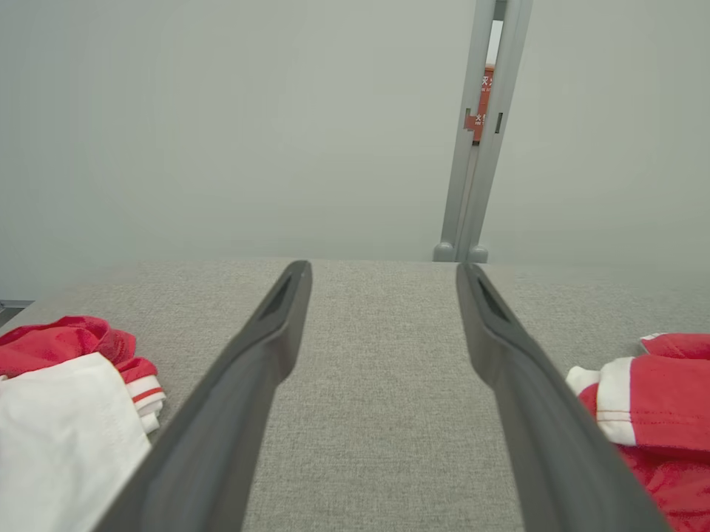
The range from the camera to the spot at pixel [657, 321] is 0.326 m.
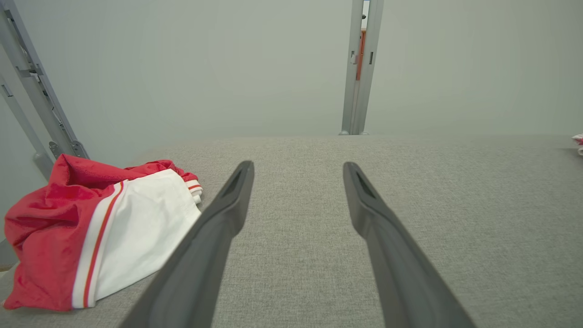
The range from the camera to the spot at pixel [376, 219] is 0.075 m.
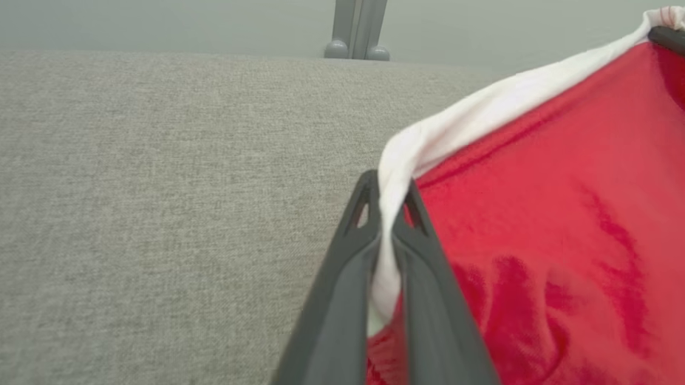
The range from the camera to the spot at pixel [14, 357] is 0.115 m.
